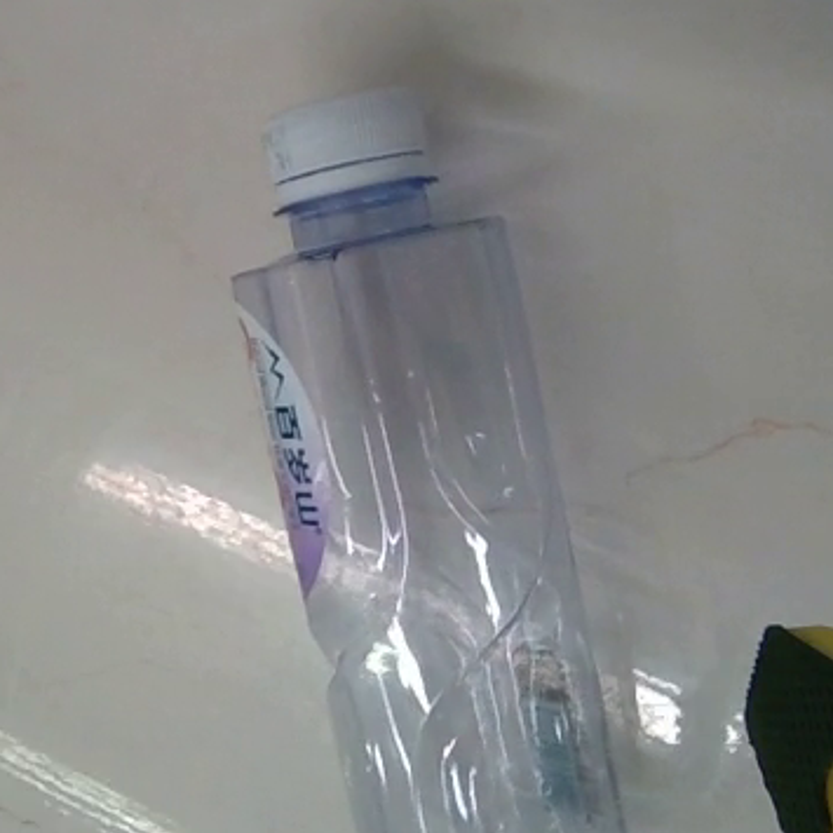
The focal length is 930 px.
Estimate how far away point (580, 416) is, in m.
0.202
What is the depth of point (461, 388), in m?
0.211
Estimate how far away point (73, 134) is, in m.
0.239
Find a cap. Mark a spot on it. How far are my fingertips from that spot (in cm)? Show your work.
Where the fingertips would meet: pixel (306, 670), depth ≈ 9.4 cm
Cap: pixel (336, 146), depth ≈ 17.0 cm
Forward = object depth − fingertip depth = 17.0 − 9.4 = 7.6 cm
Right of the fingertips ≈ 0.7 cm
Down from the fingertips ≈ -6.9 cm
Distance = √(forward² + right² + down²) = √(7.6² + 0.7² + (-6.9)²) = 10.3 cm
